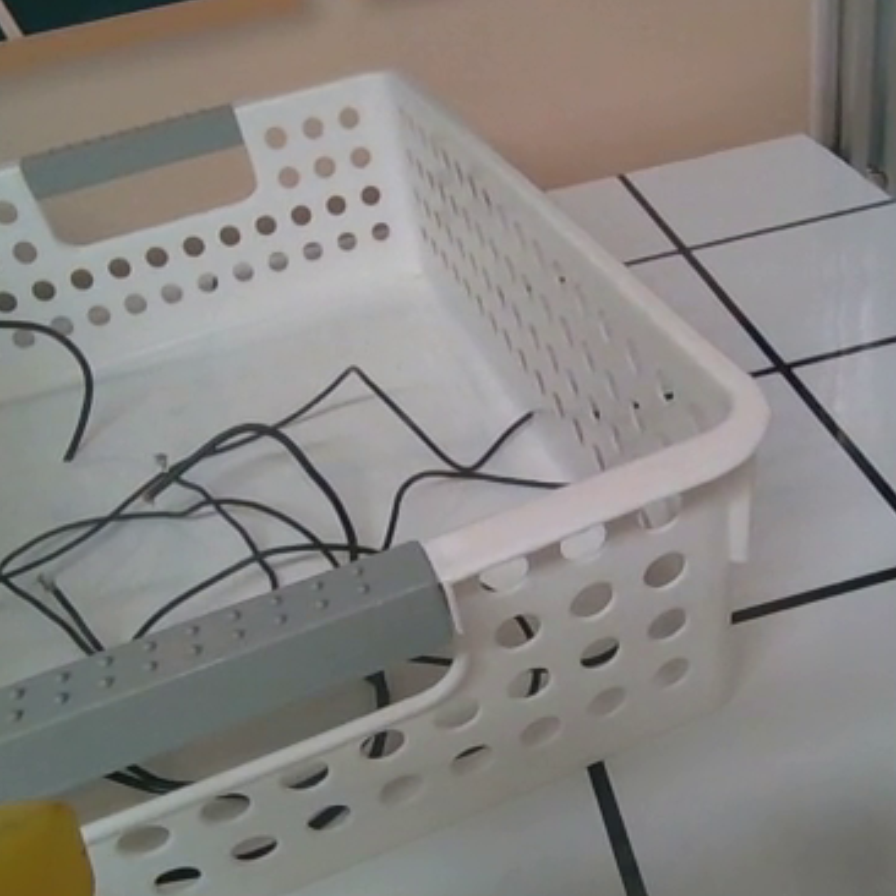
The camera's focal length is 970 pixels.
Operator: lateral delta fingertips to the white basket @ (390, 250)
Robot: left by 6.6 cm
Operator: Tell me how much farther the gripper must advance to line up with the white basket.
Robot: 34.1 cm
